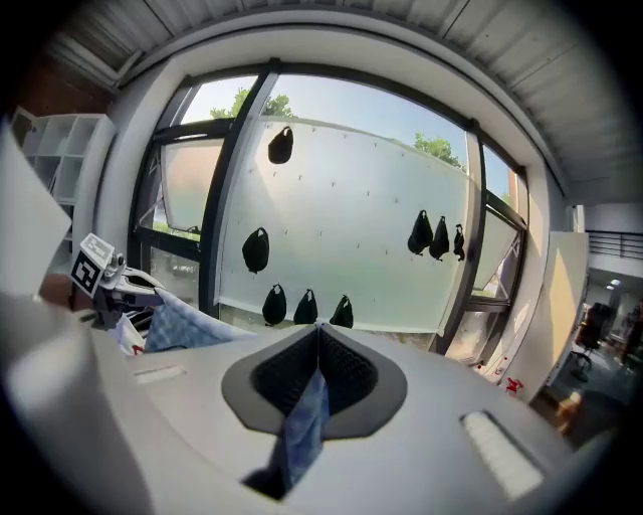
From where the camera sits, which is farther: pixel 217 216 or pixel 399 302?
pixel 399 302

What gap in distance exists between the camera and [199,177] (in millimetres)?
837

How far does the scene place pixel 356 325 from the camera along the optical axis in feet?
2.96

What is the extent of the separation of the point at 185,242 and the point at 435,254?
159.5cm

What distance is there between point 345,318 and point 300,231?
56.6 centimetres

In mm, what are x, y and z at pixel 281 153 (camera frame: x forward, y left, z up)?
(791, 243, 578)

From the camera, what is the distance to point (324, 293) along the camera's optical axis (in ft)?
2.87

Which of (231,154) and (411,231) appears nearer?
(231,154)

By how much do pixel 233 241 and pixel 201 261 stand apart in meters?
0.22

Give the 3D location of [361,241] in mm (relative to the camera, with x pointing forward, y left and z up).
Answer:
(856, -214, 60)

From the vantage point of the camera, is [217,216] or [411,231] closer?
[217,216]

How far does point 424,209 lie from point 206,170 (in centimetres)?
147.3

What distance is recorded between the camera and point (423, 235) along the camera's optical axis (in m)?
0.85

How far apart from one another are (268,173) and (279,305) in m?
0.77

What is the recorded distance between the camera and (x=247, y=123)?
694 mm

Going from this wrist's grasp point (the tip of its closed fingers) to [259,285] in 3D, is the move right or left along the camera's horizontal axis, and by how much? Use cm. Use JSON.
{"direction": "left", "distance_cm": 36.9}

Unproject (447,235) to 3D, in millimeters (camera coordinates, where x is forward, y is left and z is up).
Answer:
(855, -823, 110)

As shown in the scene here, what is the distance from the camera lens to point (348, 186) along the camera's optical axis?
824mm

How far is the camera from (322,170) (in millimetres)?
810

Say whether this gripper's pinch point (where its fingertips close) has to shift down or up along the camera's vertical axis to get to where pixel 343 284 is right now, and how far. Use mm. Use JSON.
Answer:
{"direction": "down", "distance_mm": 131}

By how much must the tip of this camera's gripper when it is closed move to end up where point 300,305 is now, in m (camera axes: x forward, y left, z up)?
(0.758, 0.124, -0.255)

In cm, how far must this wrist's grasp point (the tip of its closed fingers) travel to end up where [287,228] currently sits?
77.4

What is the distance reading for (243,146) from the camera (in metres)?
0.74

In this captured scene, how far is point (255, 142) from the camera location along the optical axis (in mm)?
778

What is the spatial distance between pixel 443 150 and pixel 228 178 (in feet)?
4.73
